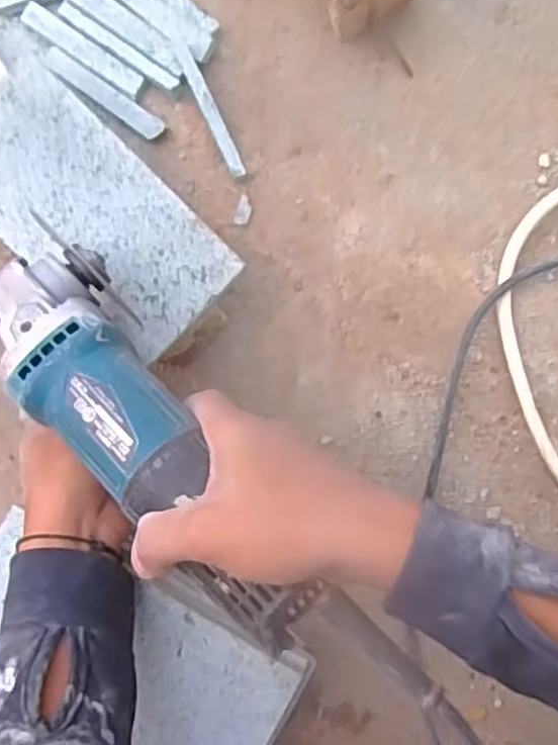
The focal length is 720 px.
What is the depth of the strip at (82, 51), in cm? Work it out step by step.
Opposite edges: (24, 9), (139, 91)
True size ≈ 10.1 cm
Size in pixels = √((139 − 24)² + (91 − 9)²) = 141 px
Depth = focal length × true size ÷ size in pixels = 720 × 10.1 ÷ 141 = 51.6 cm
